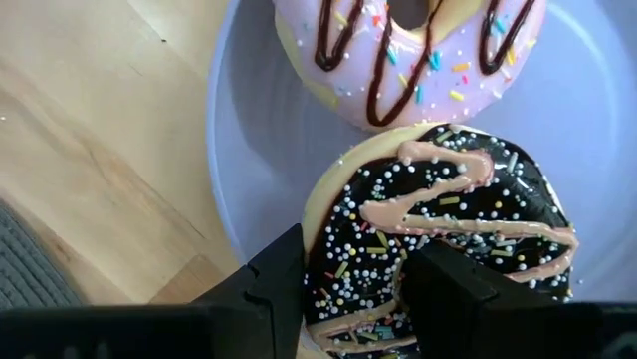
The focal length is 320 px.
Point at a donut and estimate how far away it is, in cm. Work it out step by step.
Pixel: (436, 182)
Edge pixels: (305, 280), (551, 188)
Span in pixels = √((551 − 305)² + (280 − 188)²) = 263 px
Real span ≈ 7.0 cm
Distance = focal length × real span / span in pixels = 320 × 7.0 / 263 = 8.5 cm
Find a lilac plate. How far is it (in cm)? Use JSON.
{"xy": [564, 111], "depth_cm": 13.3}
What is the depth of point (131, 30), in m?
0.13
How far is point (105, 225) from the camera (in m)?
0.14
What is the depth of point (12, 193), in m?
0.14
